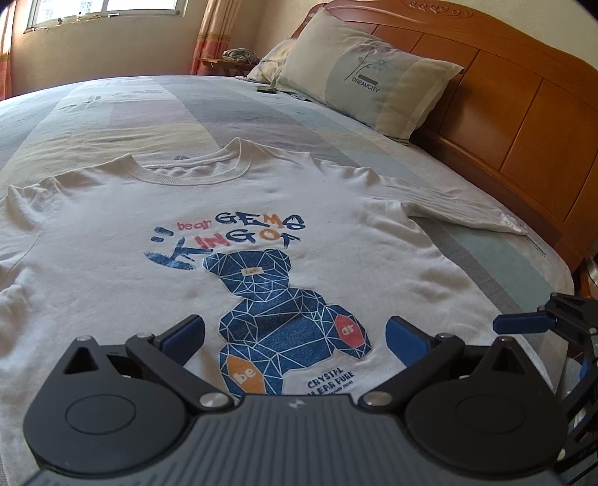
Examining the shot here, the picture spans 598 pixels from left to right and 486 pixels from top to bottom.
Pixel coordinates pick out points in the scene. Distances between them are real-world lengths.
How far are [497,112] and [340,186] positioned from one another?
0.716 m

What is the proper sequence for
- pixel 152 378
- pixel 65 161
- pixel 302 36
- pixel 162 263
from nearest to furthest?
pixel 152 378
pixel 162 263
pixel 65 161
pixel 302 36

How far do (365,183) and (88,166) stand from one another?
38.2 cm

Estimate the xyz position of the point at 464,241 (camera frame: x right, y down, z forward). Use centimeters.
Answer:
(24.7, -1.6, 35.7)

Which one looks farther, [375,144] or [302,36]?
[302,36]

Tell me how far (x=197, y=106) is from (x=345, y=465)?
67.2 centimetres

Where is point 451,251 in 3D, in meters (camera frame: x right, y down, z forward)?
(0.202, -0.002, 0.323)

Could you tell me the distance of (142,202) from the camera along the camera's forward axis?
23.8cm

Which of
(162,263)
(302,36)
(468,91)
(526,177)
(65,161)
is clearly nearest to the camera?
(162,263)

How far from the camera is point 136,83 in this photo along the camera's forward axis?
77.6 centimetres

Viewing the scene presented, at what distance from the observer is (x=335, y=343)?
175 millimetres

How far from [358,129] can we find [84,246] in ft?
2.447

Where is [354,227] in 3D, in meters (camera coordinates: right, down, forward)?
(0.061, -0.026, 0.291)

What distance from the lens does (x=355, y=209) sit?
1.052ft

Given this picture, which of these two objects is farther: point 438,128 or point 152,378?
point 438,128

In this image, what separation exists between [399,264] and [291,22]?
212.2 centimetres

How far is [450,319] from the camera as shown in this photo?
219mm

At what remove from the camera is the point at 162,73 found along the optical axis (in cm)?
172.3

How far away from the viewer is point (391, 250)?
0.915ft

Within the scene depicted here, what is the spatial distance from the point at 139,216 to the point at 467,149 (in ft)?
2.972

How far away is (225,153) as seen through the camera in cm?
35.9

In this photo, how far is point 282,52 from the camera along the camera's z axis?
1.209 meters

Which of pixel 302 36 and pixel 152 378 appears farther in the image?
pixel 302 36
